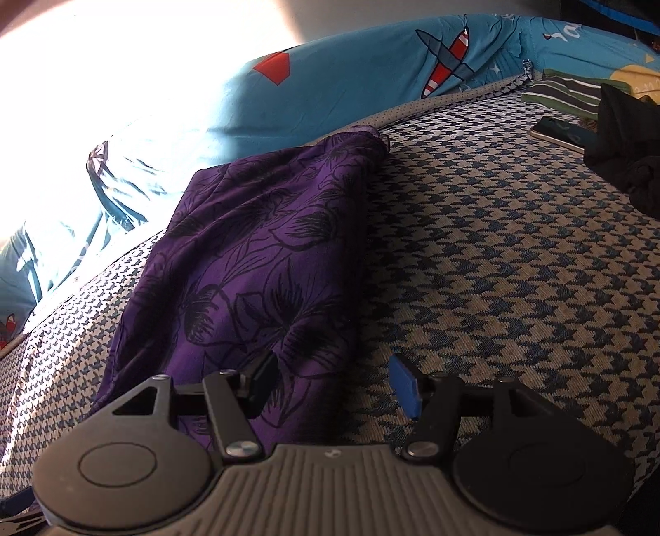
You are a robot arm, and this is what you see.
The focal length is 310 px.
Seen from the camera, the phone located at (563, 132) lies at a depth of 0.281 m.
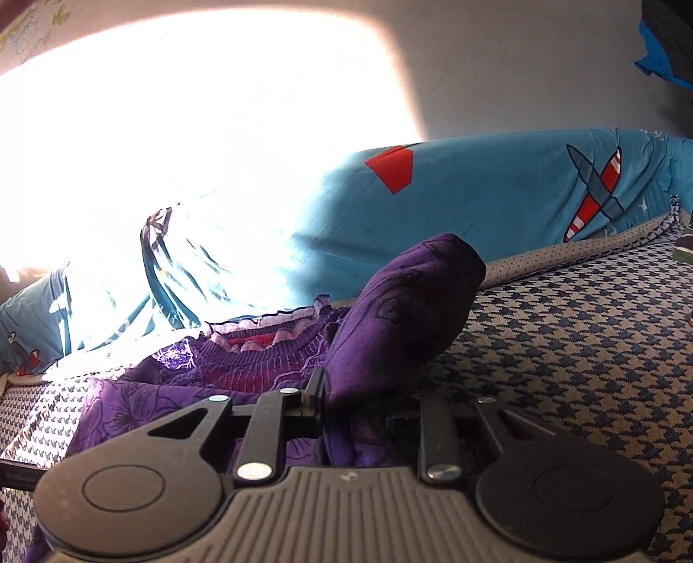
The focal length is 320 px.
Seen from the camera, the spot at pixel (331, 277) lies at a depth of 0.385 m.
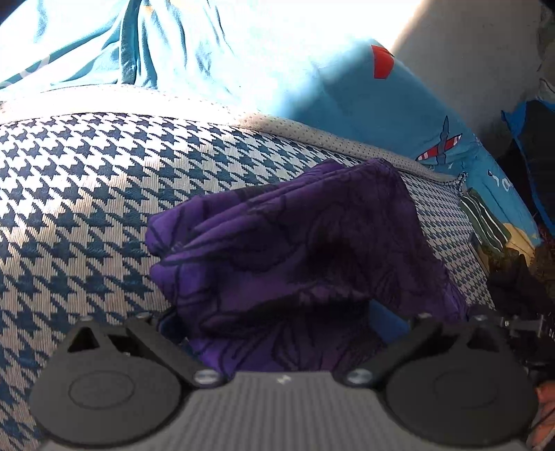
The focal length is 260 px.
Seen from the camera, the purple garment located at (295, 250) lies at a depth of 0.137 m.
